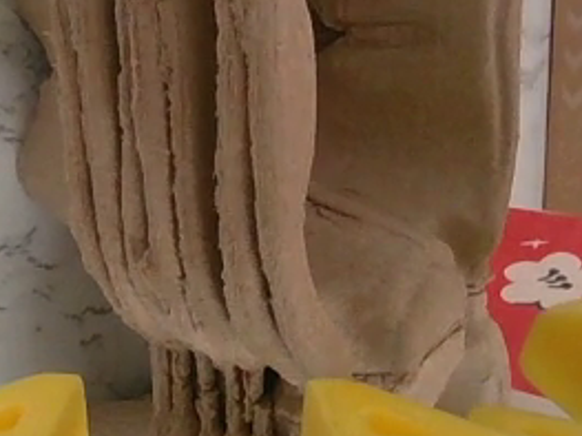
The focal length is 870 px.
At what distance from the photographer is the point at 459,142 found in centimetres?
19.1

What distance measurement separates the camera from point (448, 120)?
19.0cm

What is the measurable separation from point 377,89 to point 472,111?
0.021m

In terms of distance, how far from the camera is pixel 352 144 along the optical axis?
0.191 m

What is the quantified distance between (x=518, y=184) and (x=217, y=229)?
1.236 feet

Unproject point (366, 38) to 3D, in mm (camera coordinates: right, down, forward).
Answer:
(16, -39, 189)

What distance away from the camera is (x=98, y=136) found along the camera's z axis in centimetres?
12.2

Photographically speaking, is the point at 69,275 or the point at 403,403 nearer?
the point at 403,403

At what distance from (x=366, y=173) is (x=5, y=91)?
3.04 inches

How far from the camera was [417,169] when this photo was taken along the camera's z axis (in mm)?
190

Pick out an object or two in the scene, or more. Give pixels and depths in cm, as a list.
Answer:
- carriers (370,23): 18.7 cm

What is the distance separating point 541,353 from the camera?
176 millimetres

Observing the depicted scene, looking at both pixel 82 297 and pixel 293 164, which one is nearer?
pixel 293 164

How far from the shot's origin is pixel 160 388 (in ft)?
0.516

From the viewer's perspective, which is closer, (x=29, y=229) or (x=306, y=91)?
(x=306, y=91)

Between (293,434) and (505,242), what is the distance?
0.218 meters

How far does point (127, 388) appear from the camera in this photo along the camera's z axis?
0.213 metres

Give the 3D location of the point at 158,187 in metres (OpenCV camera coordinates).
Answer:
(-0.018, -0.004, 0.119)
